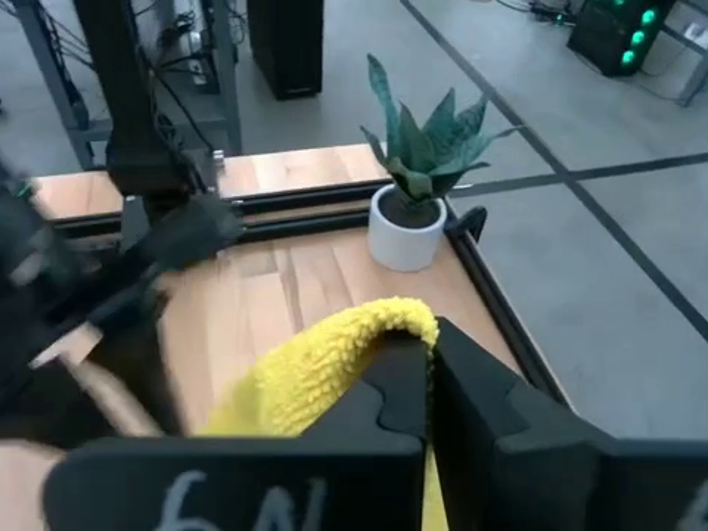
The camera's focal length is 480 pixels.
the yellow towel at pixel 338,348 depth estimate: 98 mm
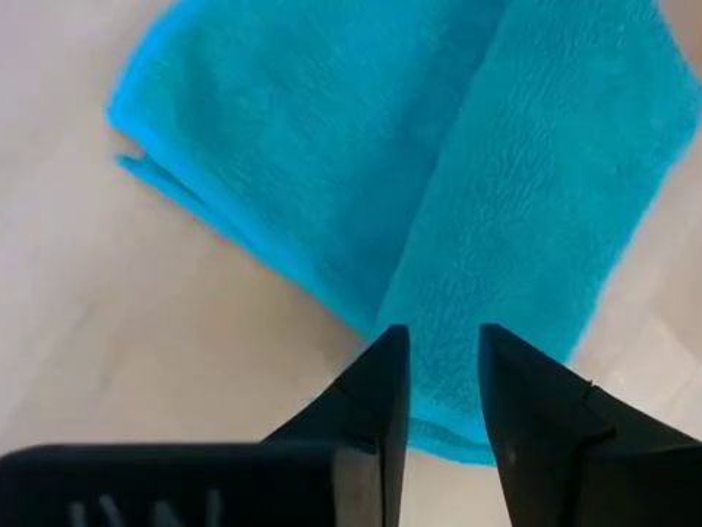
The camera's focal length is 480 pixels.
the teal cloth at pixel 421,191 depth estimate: 149 mm
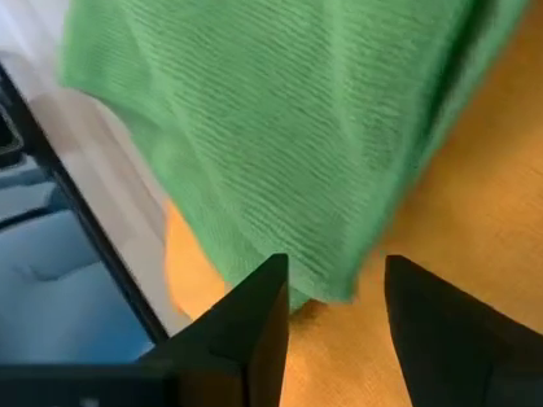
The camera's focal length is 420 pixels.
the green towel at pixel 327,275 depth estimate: 121 mm
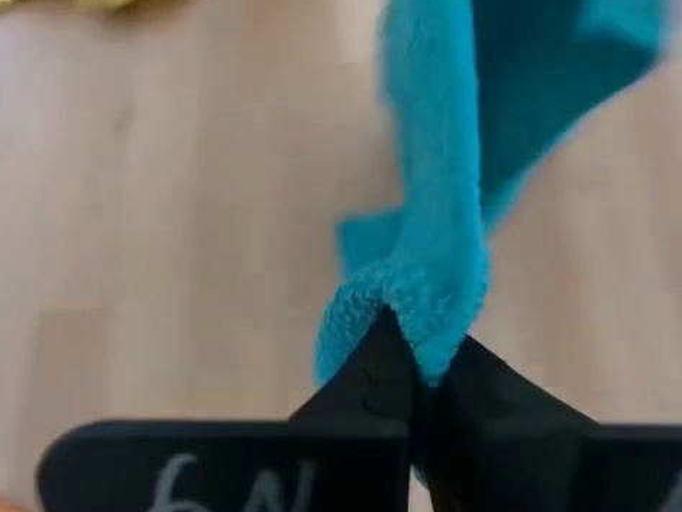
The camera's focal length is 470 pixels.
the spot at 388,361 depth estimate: 77 mm
